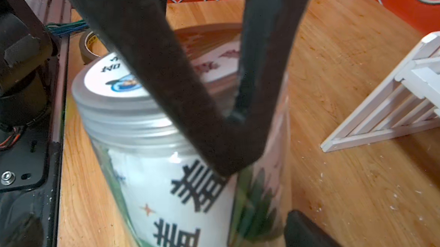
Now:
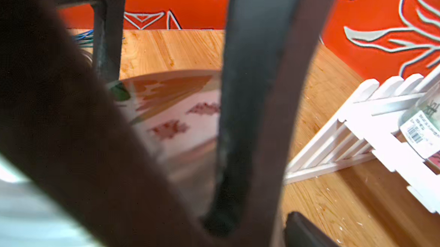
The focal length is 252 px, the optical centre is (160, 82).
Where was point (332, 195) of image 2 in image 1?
[386, 162]
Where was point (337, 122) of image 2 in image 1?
[393, 82]
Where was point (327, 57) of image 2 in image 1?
[385, 18]
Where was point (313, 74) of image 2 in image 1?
[367, 38]
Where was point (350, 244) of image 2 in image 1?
[405, 211]
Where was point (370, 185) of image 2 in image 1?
[433, 154]
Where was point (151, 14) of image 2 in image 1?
out of view
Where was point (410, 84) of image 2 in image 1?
out of view
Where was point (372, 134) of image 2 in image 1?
[434, 92]
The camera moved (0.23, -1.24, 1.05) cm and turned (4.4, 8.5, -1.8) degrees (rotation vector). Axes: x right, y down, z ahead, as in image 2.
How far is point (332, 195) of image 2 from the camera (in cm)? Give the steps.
Match in image 1: (386, 162)
Lens distortion: small, but non-square pixels can throw off triangulation
Depth by eye ≈ 34.3 cm
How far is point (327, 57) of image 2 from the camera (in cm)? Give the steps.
Match in image 1: (385, 18)
Lens distortion: small, but non-square pixels can throw off triangulation
Depth by eye ≈ 63.4 cm
